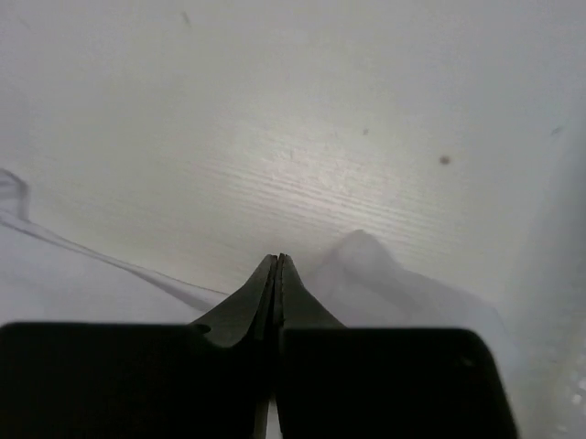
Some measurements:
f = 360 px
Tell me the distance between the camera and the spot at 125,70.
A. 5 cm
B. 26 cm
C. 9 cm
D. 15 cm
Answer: B.
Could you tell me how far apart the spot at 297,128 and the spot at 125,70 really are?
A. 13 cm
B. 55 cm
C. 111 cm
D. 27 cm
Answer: A.
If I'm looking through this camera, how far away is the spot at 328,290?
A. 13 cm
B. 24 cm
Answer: B.
